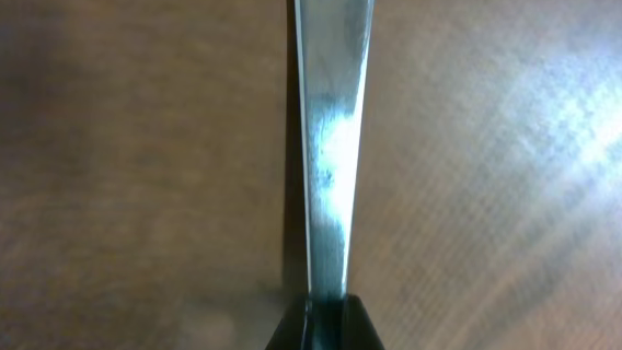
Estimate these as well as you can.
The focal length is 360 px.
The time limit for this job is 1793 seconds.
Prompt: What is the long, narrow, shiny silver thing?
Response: A flat metal strip, possibly a utensil handle

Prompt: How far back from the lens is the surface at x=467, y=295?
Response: 9 cm

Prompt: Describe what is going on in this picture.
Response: A long, shiny metal strip, possibly a utensil handle, runs from the top edge down to dark gripper tips at the bottom. Behind it is a brown surface, with bright light reflecting off the right side. The view is close up and blurry.

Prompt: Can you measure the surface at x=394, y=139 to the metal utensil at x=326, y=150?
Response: 2 cm

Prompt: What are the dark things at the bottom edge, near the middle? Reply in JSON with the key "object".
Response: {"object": "gripper fingertips"}

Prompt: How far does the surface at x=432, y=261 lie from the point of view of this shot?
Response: 9 cm

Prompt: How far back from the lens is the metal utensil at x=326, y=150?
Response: 7 cm

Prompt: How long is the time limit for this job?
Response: The time limit for this job is 1793 seconds.

